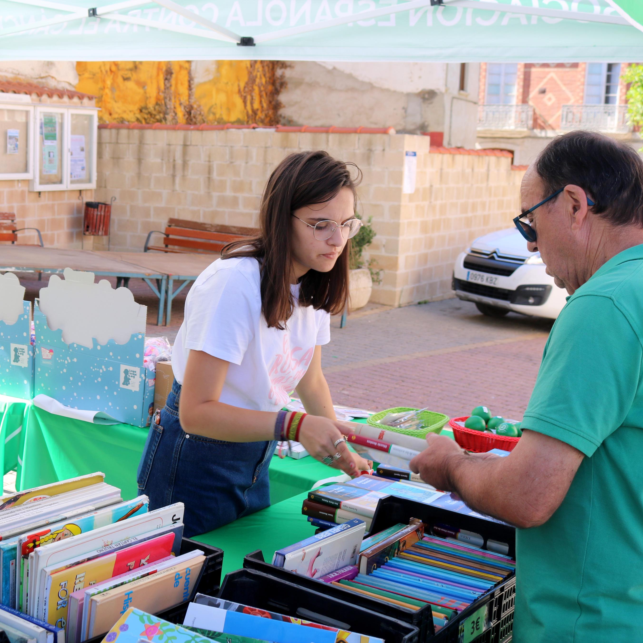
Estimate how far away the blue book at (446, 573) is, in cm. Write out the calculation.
Opposite edges: (387, 561), (492, 586)
Physical size ≈ 24.8 cm
Apparent size = sqrt((492 - 387)^2 + (586 - 561)^2) = 108 px
Focal length ≈ 850 px
Distance from the camera = focal length * physical size / apparent size = 850 * 24.8 / 108 = 195.2 cm
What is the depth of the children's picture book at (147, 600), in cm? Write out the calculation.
Opposite edges: (89, 618), (198, 575)
Physical size ≈ 22.3 cm
Apparent size = sqrt((198 - 89)^2 + (618 - 575)^2) = 117 px
Distance from the camera = focal length * physical size / apparent size = 850 * 22.3 / 117 = 162.0 cm
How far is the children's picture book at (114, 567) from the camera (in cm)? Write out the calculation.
Opposite edges: (47, 621), (178, 532)
Physical size ≈ 30.1 cm
Apparent size = sqrt((178 - 47)^2 + (621 - 532)^2) = 158 px
Distance from the camera = focal length * physical size / apparent size = 850 * 30.1 / 158 = 161.9 cm
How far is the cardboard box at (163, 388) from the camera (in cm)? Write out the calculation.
Opposite edges: (164, 360), (162, 408)
Physical size ≈ 21.4 cm
Apparent size = sqrt((164 - 162)^2 + (408 - 360)^2) = 48 px
Distance from the camera = focal length * physical size / apparent size = 850 * 21.4 / 48 = 379.0 cm
